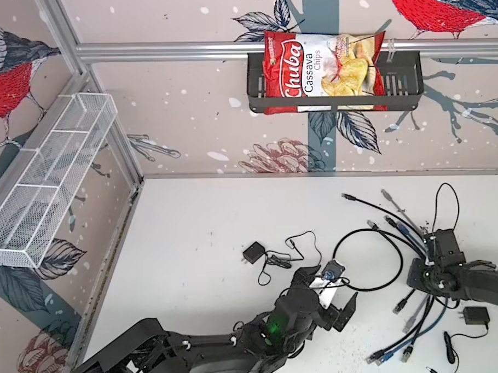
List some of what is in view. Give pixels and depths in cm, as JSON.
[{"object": "short black cable with plug", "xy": [451, 354], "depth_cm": 86.5}, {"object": "red cassava chips bag", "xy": [296, 64], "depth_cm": 90.9}, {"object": "black power adapter", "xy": [253, 252], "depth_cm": 104.0}]
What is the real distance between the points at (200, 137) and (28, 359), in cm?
69.2
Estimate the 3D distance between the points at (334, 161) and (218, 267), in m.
0.506
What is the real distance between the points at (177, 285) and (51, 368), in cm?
30.9
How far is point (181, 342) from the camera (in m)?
0.503
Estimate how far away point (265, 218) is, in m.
1.130
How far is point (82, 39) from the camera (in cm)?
95.7
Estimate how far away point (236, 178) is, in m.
1.277
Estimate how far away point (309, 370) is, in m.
0.859
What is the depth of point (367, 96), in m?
0.913
